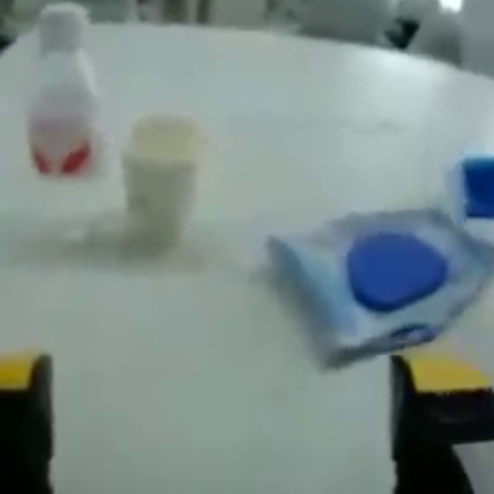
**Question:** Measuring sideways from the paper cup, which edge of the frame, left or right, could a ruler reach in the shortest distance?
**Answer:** left

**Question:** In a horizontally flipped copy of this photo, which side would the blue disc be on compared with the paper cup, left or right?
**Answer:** left

